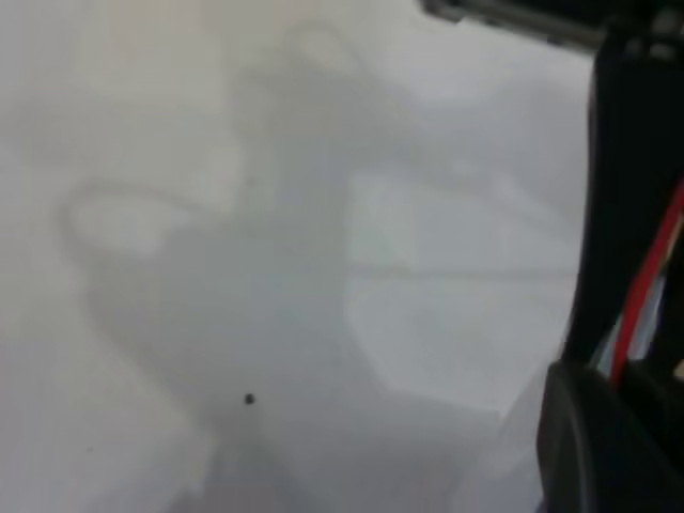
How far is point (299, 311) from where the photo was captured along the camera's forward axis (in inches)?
12.19

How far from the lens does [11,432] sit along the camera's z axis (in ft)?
0.766

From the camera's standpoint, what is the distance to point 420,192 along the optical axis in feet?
1.230

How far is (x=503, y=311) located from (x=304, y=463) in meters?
0.152

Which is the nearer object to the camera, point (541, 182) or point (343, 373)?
point (343, 373)

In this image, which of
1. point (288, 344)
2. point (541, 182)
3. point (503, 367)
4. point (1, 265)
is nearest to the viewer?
point (1, 265)

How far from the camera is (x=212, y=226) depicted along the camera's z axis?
0.992 feet

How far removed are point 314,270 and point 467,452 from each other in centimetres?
11.8

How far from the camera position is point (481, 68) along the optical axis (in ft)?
1.439

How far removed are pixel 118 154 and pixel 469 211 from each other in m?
0.200

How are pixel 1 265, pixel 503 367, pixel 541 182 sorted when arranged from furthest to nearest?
1. pixel 541 182
2. pixel 503 367
3. pixel 1 265

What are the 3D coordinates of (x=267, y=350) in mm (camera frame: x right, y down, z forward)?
(-37, 39, 295)

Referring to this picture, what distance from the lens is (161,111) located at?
1.015ft

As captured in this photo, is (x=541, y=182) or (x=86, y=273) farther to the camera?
(x=541, y=182)

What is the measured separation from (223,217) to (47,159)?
77mm

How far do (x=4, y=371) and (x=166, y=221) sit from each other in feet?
0.293

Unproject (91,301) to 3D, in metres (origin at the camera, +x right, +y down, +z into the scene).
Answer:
(-0.103, 0.015, 0.264)

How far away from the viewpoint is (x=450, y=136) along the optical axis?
1.322ft

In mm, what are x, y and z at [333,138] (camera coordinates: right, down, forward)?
(-8, -69, 356)

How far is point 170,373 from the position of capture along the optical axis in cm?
26.9

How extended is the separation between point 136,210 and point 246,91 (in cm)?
9.2

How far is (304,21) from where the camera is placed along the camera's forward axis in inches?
14.79

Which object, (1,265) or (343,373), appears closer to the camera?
(1,265)
